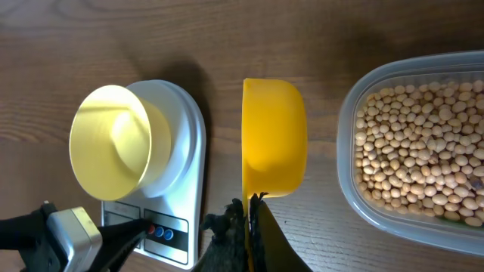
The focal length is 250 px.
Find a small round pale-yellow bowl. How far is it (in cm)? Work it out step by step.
Position in the image: (113, 143)
Edge pixels: (71, 163), (163, 115)
Size in pixels = sqrt((163 - 71)^2 + (163 - 115)^2) = 104 px
True size ≈ 11.8 cm
Depth = focal length * true size / size in pixels = 250 * 11.8 / 104 = 28.4 cm
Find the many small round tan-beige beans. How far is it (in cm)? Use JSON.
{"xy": [423, 151], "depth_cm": 16.8}
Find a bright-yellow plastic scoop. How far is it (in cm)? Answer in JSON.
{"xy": [274, 136], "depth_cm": 10.1}
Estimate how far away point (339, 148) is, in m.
0.174
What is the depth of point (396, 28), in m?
0.226
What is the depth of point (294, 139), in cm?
10.2
